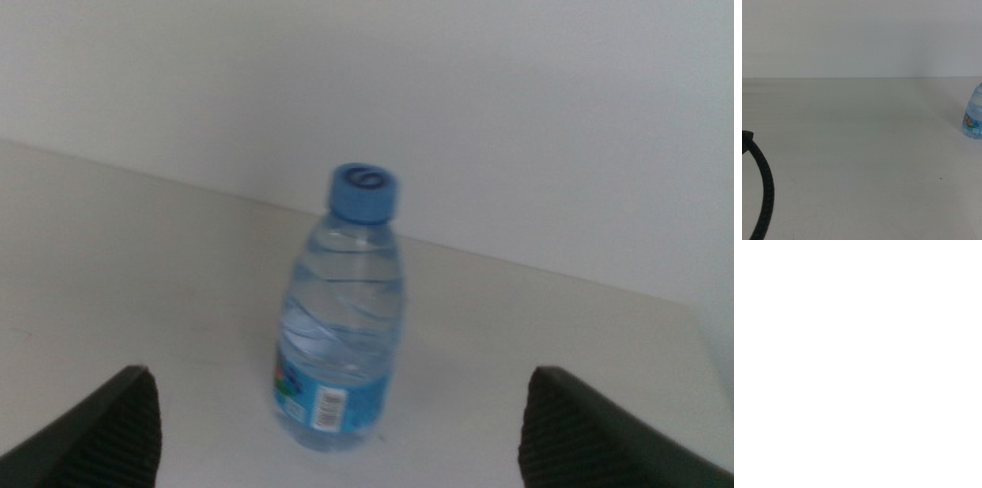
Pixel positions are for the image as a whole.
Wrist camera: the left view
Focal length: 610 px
Input: gripper aperture needed for the bottle at column 340, row 319? Answer in a sentence.
Output: I'd say 6 centimeters.
Input: The length of the bottle at column 340, row 319 is what? Answer in a sentence.
Output: I'd say 14 centimeters.
